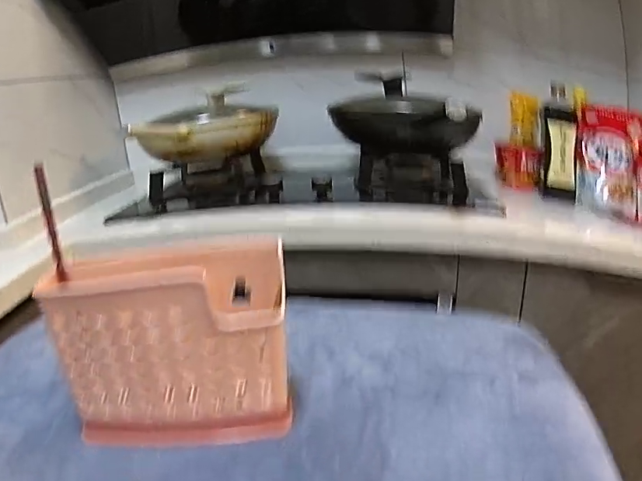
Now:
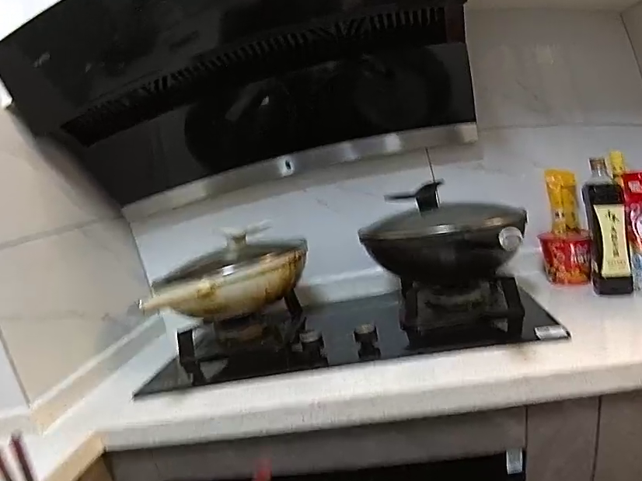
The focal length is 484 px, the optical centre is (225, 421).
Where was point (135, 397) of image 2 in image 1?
[106, 221]
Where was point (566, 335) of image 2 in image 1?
[502, 208]
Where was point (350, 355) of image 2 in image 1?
[305, 198]
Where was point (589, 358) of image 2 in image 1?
[520, 230]
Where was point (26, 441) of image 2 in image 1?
[0, 254]
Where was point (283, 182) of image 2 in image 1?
[263, 62]
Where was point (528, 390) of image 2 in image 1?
[461, 241]
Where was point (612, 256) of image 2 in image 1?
[559, 167]
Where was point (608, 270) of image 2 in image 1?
[553, 178]
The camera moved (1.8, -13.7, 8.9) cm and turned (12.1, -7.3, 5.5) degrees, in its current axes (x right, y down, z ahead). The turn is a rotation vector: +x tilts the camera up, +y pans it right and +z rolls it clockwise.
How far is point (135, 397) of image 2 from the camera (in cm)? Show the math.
In image 1: (106, 221)
Lens distortion: too large to triangulate
Depth by eye ≈ 88.8 cm
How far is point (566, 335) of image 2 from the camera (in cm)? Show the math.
In image 1: (502, 208)
Lens distortion: too large to triangulate
Depth by eye ≈ 58.5 cm
